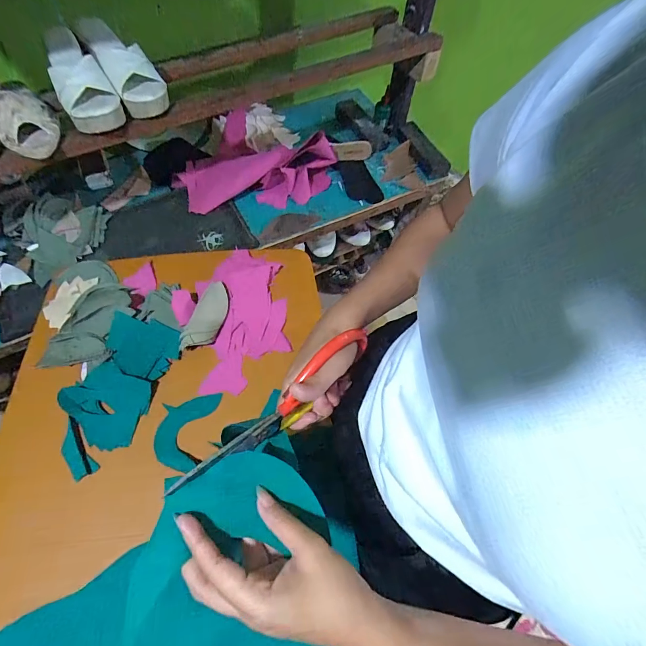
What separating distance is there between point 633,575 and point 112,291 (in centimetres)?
64.1

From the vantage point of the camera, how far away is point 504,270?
0.206m

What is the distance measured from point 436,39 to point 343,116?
35.6 centimetres

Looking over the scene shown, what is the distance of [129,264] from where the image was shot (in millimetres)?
662

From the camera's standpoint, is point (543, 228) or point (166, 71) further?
point (166, 71)

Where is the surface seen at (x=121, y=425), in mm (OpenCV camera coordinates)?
(-294, 150, 504)

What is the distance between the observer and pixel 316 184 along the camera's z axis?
0.937 m

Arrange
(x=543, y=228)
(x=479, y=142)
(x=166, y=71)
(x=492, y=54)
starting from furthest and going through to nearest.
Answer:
1. (x=492, y=54)
2. (x=166, y=71)
3. (x=479, y=142)
4. (x=543, y=228)

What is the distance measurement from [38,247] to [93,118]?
34.1 centimetres

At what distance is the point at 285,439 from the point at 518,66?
117.5 cm

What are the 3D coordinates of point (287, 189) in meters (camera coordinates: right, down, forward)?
(-0.094, -0.326, 0.911)

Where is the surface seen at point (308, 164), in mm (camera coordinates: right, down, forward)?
(-42, -387, 913)

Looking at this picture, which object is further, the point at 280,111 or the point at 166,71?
the point at 280,111

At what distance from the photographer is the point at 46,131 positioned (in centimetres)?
56.7

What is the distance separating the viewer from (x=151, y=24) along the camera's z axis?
82.1cm

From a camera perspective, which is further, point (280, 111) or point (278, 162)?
point (280, 111)

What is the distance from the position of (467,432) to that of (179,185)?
0.935m

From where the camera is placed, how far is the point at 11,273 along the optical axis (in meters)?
0.745

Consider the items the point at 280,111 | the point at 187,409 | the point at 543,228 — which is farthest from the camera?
the point at 280,111

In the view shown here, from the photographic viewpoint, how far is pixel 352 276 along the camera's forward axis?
1618mm

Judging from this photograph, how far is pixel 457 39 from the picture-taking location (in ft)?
2.783

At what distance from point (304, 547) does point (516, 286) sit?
0.667 ft

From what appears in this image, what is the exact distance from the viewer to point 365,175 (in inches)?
38.52
